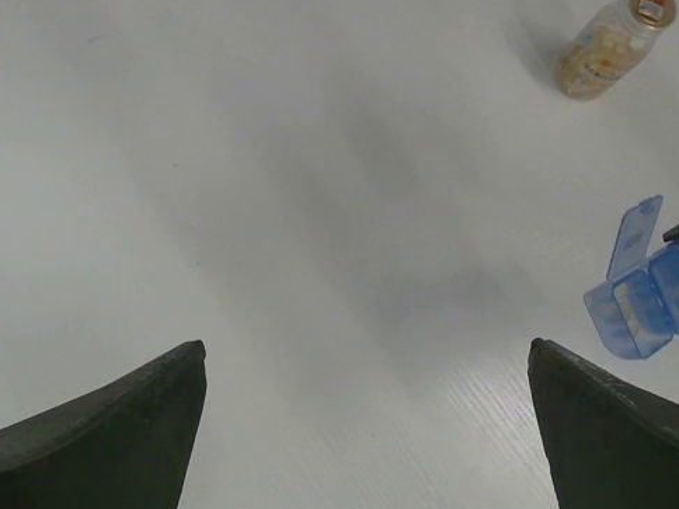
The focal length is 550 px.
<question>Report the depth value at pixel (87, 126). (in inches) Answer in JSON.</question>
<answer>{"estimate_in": 16.1}</answer>
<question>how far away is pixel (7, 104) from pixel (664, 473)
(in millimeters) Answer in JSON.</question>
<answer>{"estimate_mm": 453}</answer>
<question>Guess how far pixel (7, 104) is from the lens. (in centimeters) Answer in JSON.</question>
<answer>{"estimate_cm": 40.4}</answer>
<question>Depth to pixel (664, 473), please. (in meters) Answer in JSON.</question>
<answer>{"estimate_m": 0.075}</answer>
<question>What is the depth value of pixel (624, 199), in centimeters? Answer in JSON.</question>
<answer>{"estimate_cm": 45.3}</answer>
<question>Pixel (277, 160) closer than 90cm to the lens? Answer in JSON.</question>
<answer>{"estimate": true}</answer>
